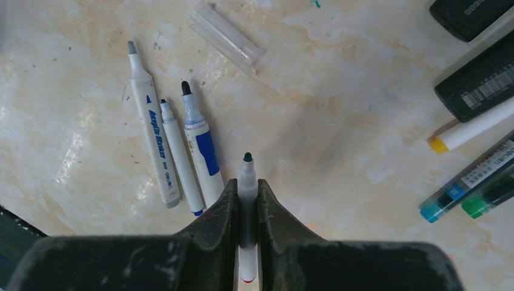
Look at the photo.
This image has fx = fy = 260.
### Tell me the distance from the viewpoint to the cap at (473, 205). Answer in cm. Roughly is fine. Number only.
15

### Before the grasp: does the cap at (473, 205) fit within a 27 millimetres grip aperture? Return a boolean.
true

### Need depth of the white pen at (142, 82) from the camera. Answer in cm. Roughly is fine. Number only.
15

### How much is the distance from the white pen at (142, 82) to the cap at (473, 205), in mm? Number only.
205

